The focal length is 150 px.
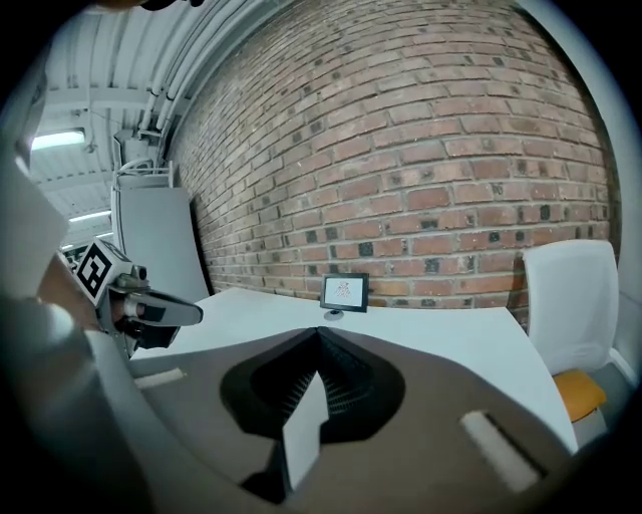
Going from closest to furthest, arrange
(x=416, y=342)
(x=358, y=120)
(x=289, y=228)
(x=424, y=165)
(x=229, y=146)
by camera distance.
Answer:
1. (x=416, y=342)
2. (x=424, y=165)
3. (x=358, y=120)
4. (x=289, y=228)
5. (x=229, y=146)

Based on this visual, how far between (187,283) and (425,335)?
130.7cm

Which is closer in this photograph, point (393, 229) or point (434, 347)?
point (434, 347)

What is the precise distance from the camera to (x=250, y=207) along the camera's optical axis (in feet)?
2.082

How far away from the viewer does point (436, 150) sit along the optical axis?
271 millimetres

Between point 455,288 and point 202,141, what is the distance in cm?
161.3

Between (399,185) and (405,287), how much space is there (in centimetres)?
27.9

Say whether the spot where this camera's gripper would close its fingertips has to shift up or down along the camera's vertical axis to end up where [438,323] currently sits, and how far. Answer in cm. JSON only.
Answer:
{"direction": "down", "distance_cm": 10.6}

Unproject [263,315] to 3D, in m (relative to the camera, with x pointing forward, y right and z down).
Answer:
(0.481, -0.192, 0.205)

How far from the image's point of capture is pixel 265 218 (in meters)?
0.600

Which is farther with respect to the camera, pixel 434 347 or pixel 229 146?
pixel 229 146

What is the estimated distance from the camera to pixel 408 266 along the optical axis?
0.377 meters

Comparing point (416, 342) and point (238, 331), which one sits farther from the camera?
point (238, 331)

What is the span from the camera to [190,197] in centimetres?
102.6

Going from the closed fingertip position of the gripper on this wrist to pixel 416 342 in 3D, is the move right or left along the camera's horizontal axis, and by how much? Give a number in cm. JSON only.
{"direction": "right", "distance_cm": 20.7}

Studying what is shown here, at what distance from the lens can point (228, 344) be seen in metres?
0.337

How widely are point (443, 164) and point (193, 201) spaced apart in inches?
61.03

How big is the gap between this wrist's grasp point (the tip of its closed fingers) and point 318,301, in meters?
0.436

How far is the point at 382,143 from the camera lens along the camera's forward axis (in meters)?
0.330

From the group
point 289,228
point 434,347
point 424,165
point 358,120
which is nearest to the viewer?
point 434,347

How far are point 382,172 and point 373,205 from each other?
9.2 centimetres

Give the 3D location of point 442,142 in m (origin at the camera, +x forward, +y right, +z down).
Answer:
(0.257, 0.304, -0.280)

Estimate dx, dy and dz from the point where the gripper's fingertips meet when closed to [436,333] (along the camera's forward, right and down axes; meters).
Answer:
(0.152, 0.261, 0.116)

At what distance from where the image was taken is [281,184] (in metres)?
0.521

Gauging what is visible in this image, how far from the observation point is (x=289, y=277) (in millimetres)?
605

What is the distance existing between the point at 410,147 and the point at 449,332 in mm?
448

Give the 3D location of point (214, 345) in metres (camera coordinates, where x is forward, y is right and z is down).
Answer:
(0.330, -0.289, 0.248)
